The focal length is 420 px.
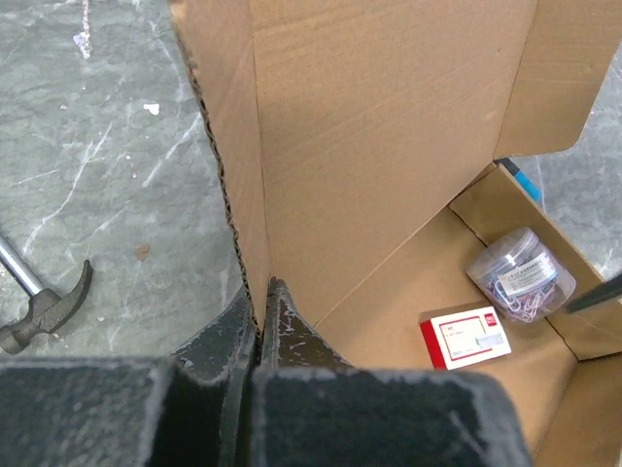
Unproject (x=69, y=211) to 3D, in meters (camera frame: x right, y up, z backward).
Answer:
(-0.163, 0.015, -0.273)

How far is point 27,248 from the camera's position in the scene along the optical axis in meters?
0.256

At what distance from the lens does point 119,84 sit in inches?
12.62

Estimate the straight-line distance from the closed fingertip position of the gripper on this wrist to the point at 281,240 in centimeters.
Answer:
2.6

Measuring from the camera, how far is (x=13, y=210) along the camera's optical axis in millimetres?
261

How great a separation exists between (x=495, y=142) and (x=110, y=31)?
322 millimetres

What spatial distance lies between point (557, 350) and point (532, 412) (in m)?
0.066

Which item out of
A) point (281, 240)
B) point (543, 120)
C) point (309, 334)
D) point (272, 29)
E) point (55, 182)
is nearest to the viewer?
point (309, 334)

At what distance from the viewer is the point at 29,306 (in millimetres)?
234

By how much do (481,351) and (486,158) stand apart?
146mm

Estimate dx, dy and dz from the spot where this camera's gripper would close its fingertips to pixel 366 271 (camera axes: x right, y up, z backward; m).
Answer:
(0.047, -0.004, -0.099)

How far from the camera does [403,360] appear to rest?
305mm

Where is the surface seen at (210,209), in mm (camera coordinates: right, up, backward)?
(-75, 18, -309)

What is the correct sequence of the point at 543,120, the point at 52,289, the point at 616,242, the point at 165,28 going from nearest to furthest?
the point at 52,289, the point at 543,120, the point at 165,28, the point at 616,242

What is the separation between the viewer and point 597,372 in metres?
0.346

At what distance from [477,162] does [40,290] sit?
309mm

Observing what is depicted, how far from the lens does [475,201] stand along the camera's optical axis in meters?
0.368

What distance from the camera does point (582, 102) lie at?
1.000 feet

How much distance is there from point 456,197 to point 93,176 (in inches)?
11.69

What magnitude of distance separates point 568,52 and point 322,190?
22.2cm

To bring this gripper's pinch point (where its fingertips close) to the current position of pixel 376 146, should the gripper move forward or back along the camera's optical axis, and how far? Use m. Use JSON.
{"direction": "forward", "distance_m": 0.047}

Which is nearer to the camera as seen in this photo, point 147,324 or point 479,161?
point 147,324

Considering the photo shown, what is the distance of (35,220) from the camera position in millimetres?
263

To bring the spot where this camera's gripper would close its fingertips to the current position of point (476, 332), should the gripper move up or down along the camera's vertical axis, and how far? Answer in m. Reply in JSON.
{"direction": "down", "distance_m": 0.056}

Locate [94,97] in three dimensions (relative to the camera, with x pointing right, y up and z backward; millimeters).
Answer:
(-165, 103, -309)

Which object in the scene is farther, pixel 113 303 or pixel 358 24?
pixel 113 303

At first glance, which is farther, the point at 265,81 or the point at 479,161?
the point at 479,161
